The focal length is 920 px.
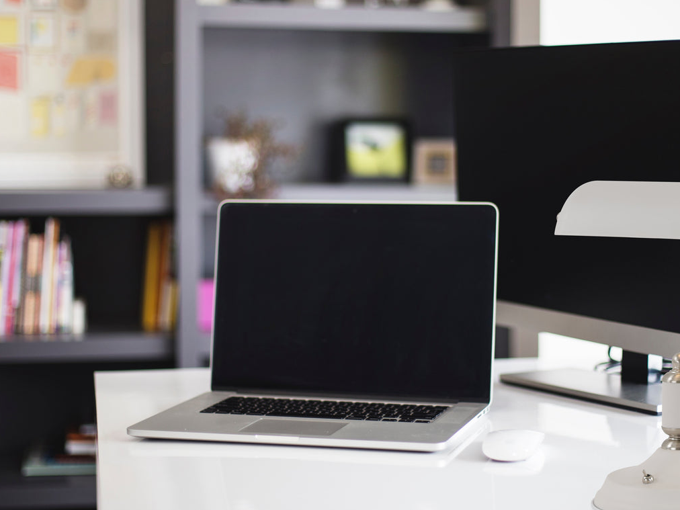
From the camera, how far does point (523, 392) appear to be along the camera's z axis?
133cm

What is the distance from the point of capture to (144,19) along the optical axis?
2.61m

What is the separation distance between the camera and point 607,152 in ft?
4.08

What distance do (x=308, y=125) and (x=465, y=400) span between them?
1.64 m

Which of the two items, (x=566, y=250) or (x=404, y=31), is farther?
(x=404, y=31)

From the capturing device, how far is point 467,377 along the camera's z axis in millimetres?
1179

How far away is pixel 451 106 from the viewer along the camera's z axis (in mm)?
2745

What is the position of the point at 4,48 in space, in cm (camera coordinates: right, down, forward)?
(-93, -57, 257)

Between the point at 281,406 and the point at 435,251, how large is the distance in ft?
0.93

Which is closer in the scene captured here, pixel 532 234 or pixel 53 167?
pixel 532 234

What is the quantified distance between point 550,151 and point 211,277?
1508 mm

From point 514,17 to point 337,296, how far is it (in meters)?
1.42

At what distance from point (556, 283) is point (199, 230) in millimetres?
1259

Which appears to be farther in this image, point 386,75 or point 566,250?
point 386,75

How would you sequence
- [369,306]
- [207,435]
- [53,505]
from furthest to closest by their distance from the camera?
[53,505]
[369,306]
[207,435]

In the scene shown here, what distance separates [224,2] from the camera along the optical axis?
2480 mm

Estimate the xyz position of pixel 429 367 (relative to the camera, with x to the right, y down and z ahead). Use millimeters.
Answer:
(117, 146, 1199)

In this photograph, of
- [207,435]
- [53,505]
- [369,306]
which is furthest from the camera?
[53,505]

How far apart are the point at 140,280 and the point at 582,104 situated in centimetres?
171

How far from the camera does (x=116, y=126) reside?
260 centimetres

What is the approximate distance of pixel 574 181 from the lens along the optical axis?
129 centimetres

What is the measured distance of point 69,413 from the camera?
2.69 m

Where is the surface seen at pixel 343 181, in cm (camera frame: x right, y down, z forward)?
(1, -21, 259)
